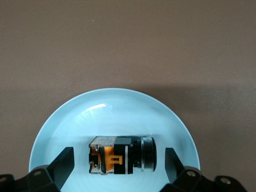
How much left-right adjustment before the fingers are lined up with the light blue plate at <111, 108>? Answer: left by 0.9 cm
Give me the fingertip distance to the orange switch at <119, 156>. Answer: 1.7 cm
From the hand camera, give the light blue plate at <111, 108>'s vertical offset from the gripper centerline. Answer: up by 4.9 cm
Along the gripper's forward direction, how far do the fingertips have left to the light blue plate at <111, 108>? Answer: 1.6 cm
